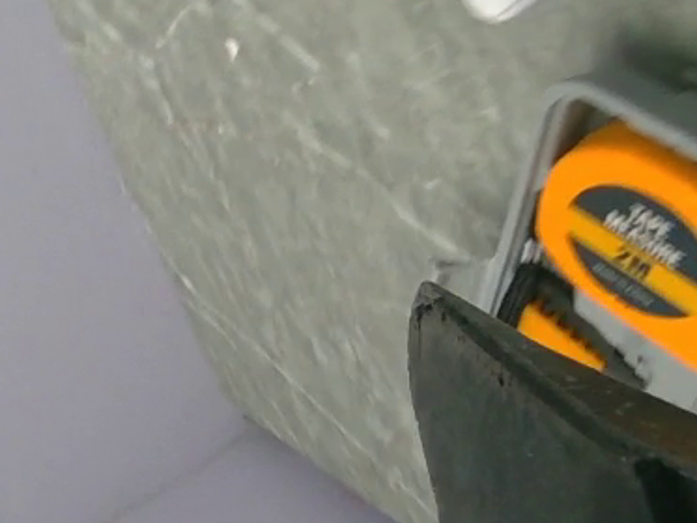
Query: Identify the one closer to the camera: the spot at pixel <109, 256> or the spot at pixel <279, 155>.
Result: the spot at pixel <279, 155>
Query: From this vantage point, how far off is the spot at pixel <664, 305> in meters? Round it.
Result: 0.23 metres
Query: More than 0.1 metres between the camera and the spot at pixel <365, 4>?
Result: yes
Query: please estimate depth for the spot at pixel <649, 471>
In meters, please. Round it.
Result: 0.08 metres
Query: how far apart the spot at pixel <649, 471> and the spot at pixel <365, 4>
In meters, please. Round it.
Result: 0.25 metres
